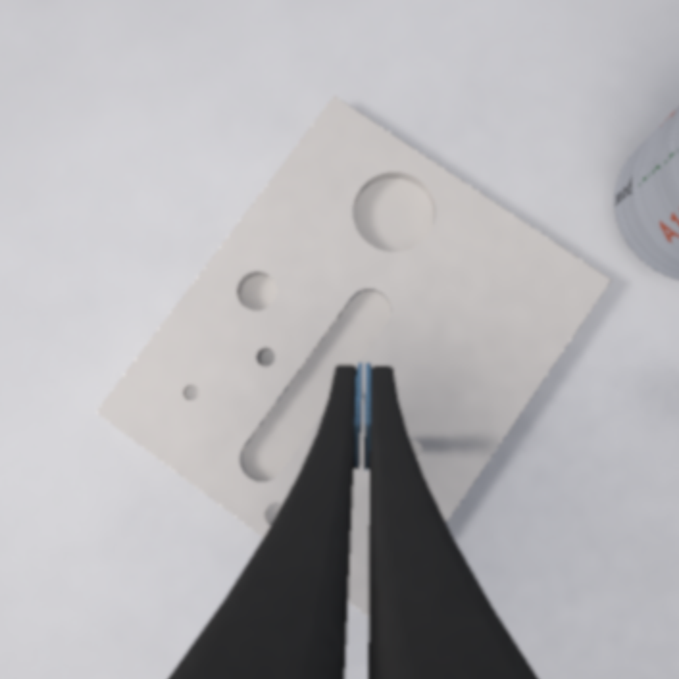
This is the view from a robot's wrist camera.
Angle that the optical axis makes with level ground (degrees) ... 82
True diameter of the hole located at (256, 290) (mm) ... 16
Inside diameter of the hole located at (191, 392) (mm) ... 6
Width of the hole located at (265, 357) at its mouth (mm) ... 8
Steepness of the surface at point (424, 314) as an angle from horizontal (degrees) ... 0
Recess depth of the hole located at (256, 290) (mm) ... 6
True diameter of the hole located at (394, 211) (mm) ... 34
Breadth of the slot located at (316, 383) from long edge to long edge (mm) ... 18
